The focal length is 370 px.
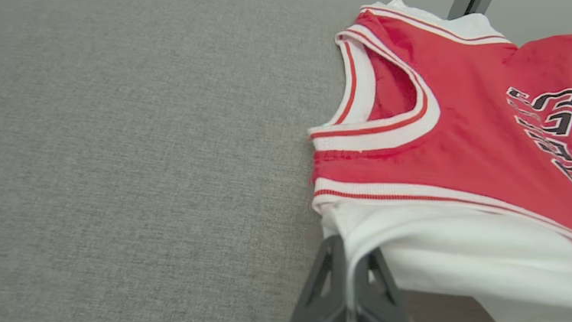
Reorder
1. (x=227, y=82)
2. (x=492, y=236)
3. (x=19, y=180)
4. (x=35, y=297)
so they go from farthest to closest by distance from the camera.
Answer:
(x=227, y=82) → (x=19, y=180) → (x=35, y=297) → (x=492, y=236)

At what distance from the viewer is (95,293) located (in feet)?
0.581

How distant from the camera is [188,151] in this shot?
0.234 m

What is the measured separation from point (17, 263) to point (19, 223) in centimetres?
2.2

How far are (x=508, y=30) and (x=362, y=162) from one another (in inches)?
26.77

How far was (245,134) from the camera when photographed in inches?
9.69

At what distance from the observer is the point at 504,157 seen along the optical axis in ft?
0.738

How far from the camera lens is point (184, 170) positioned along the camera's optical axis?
22.4 cm

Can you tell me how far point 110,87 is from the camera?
270 mm

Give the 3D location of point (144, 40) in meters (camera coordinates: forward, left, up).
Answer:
(0.312, 0.101, 0.086)

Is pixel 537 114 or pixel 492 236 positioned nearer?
pixel 492 236

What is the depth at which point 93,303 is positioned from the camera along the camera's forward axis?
0.174 meters

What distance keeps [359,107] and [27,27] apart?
0.249 metres

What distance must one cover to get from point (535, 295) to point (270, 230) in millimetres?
130

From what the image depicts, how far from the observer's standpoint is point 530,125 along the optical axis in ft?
0.861

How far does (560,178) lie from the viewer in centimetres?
21.7

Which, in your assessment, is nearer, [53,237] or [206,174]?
[53,237]

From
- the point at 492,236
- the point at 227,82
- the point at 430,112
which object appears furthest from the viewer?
the point at 227,82

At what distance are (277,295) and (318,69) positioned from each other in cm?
18.5

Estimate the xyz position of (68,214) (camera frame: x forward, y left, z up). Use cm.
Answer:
(20.3, 10.6, -2.7)

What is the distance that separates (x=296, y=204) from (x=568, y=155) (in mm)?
204

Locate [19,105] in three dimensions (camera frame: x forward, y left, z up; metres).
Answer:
(0.255, 0.155, 0.031)
